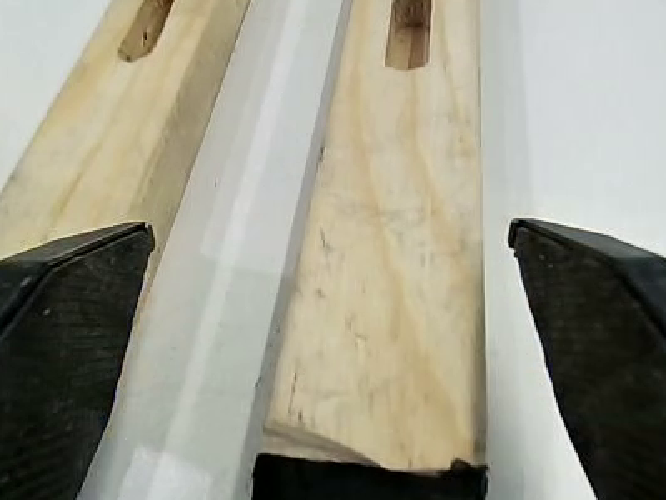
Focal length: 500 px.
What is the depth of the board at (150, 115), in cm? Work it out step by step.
True size ≈ 3.9 cm
Edge pixels: (73, 71), (199, 143)
Size in pixels = √((199 - 73)² + (143 - 71)²) = 145 px
Depth = focal length × true size / size in pixels = 500 × 3.9 / 145 = 13.4 cm
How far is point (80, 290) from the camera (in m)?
0.07
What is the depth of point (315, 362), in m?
0.09
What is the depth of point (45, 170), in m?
0.12
